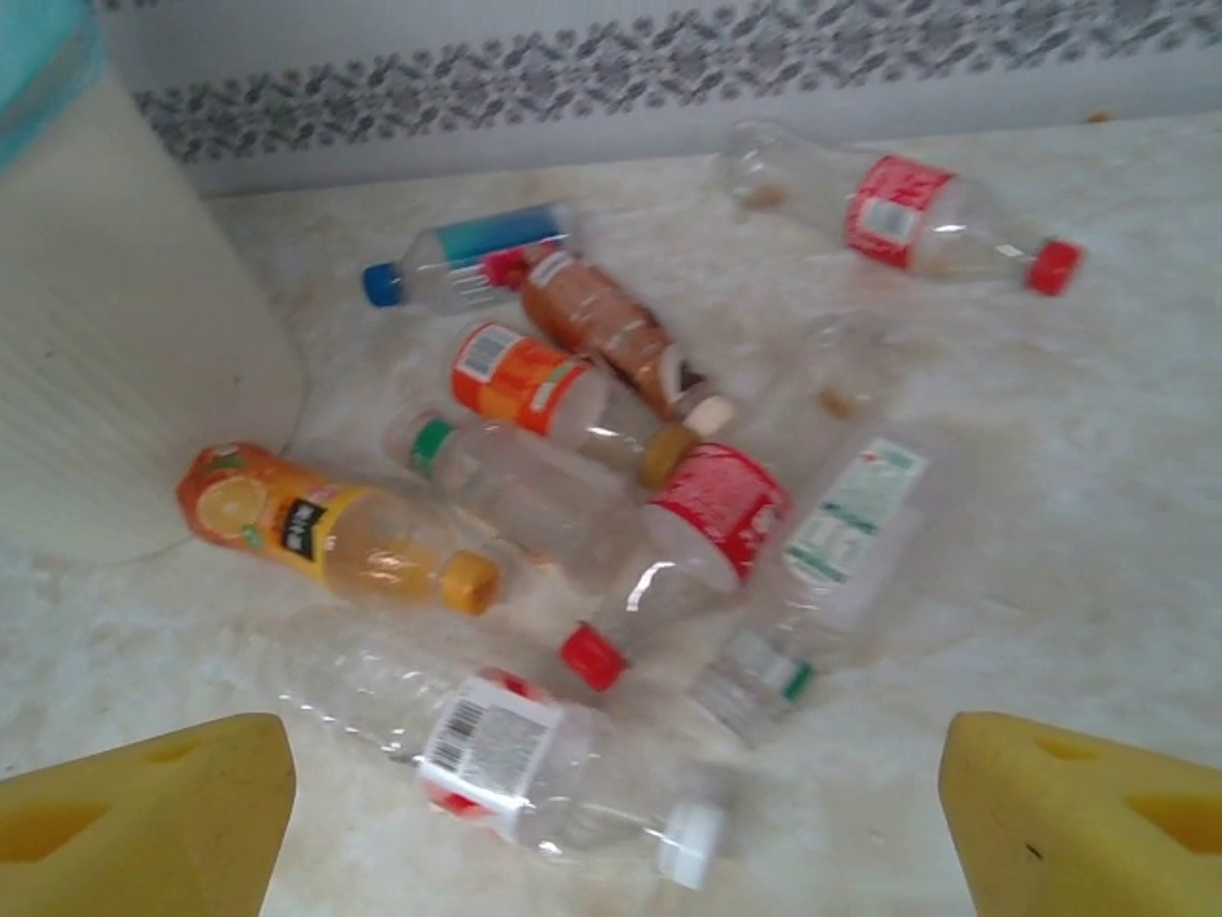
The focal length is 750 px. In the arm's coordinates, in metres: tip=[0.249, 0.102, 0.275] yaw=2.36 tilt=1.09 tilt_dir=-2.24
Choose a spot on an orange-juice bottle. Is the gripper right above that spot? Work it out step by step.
Orange-juice bottle: at (375, 545)
Going straight down, the gripper lands: below the picture
Error right in the picture: about -0.170 m
Error up in the picture: about 0.170 m
Picture right, in the arm's axes = (cos(yaw), sin(yaw)) = (cos(2.36), sin(2.36)) = (-0.710, 0.704)
Picture up, in the arm's axes = (-sin(yaw), cos(yaw)) = (-0.704, -0.710)
Move = error right * picture right + error up * picture up = -0.170 * (-0.710, 0.704) + 0.170 * (-0.704, -0.710) = (0.001, -0.240) m
New position = tip + move = (0.249, 0.102) + (0.001, -0.240) = (0.250, -0.138) m
Length of the move = sqrt(0.001^2 + (-0.240)^2) = 0.240 m
Lined up (within 0.02 m)? 0.240 >= 0.02, so no
